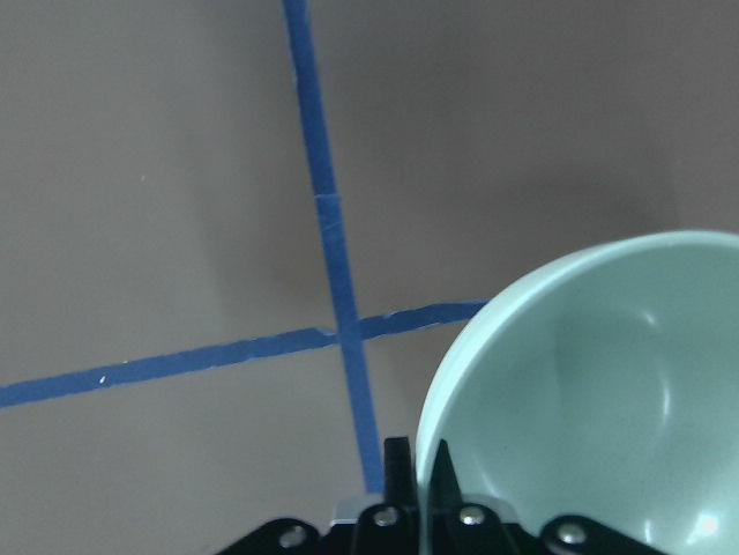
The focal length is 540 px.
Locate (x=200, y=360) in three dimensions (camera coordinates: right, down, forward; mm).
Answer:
(-74, 35, 231)

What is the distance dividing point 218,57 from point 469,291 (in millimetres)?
141

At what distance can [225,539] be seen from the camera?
0.244 m

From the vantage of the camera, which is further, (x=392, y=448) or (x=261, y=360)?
(x=261, y=360)

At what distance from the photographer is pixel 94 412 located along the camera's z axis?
9.11 inches

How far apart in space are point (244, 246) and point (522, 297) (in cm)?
12.1

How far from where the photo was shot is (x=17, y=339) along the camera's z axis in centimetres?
22.5

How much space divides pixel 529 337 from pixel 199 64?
0.163 metres

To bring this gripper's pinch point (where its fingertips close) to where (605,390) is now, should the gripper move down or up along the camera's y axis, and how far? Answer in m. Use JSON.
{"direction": "up", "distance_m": 0.021}

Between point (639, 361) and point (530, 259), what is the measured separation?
71 mm

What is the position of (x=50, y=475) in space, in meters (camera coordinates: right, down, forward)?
(-0.142, 0.086, 0.235)

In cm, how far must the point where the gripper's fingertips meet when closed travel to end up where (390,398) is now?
7.6

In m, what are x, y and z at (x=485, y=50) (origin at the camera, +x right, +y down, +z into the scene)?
(0.046, -0.093, 0.218)

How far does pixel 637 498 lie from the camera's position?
178 mm

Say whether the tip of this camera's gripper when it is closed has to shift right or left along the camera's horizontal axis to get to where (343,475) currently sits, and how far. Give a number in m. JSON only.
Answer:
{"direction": "left", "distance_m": 0.025}

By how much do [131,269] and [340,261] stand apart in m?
0.087

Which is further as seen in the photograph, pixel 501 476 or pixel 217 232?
pixel 217 232

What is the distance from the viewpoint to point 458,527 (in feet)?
0.357

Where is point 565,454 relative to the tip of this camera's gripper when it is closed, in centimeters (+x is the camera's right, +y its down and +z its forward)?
(5.2, 0.1, 1.8)

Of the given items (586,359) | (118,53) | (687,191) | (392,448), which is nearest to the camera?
(392,448)

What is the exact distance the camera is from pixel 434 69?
21.8cm

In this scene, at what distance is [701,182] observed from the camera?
234 mm

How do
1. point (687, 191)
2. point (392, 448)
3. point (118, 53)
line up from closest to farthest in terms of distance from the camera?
1. point (392, 448)
2. point (118, 53)
3. point (687, 191)

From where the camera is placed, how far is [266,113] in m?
0.217

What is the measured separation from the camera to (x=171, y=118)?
0.704 feet
